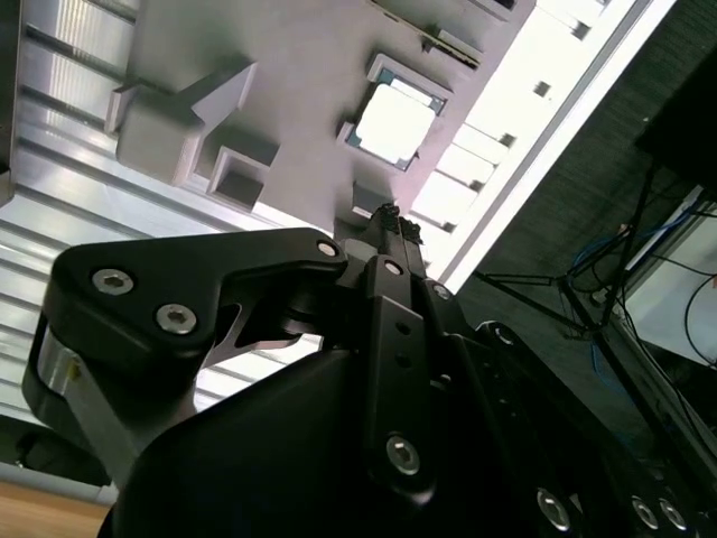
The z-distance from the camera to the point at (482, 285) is 54.9 in.
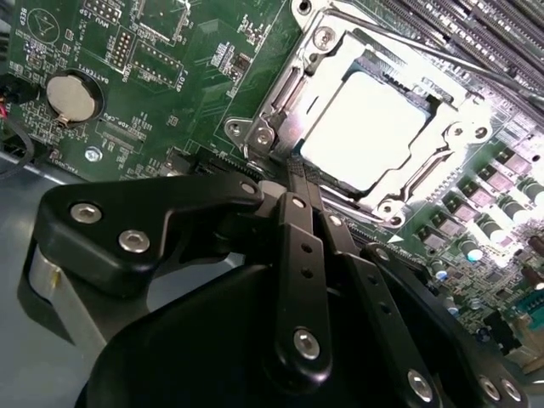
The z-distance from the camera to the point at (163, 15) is 5.1 in.
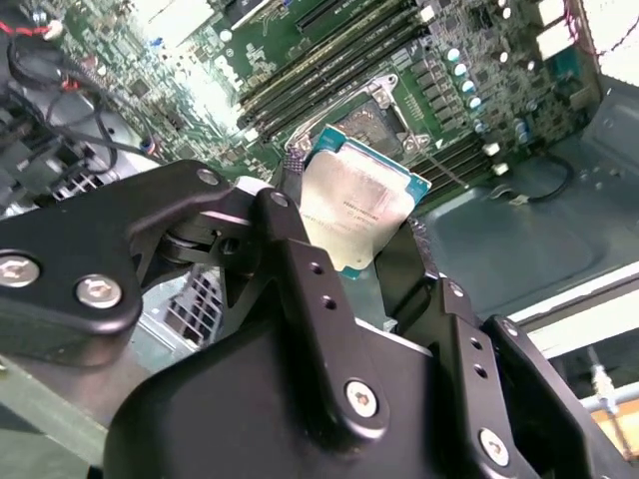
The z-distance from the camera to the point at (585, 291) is 8.4 in.
